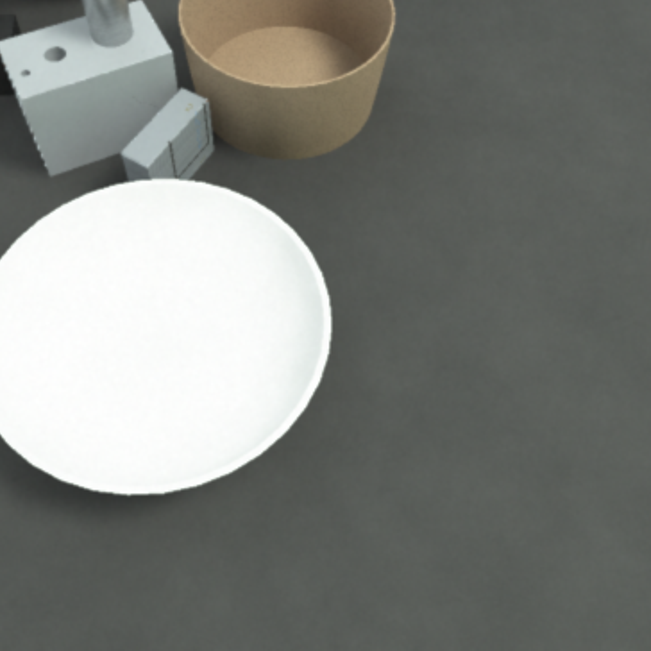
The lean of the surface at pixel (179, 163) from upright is 0 degrees.
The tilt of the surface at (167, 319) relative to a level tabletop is 0 degrees.
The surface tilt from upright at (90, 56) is 90 degrees.
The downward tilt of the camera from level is 61 degrees.
